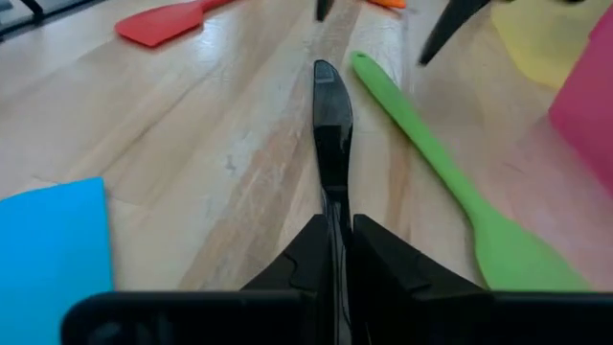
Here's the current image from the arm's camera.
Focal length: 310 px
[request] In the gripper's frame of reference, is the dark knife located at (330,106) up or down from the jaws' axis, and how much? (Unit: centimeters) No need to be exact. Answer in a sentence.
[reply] The gripper's vertical error to the dark knife located at (330,106), expressed in its own frame, is 3 cm up.
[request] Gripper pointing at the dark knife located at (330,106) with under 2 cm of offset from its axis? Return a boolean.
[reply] false
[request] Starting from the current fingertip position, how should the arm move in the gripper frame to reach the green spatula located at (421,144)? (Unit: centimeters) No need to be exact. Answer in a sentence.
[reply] The displacement from the fingertips to the green spatula located at (421,144) in the end-effector frame is 4 cm right, 2 cm up and 4 cm forward.
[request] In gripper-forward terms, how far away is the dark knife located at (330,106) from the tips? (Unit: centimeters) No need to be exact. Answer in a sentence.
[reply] The forward distance from the fingertips along the approach axis to the dark knife located at (330,106) is 6 cm.
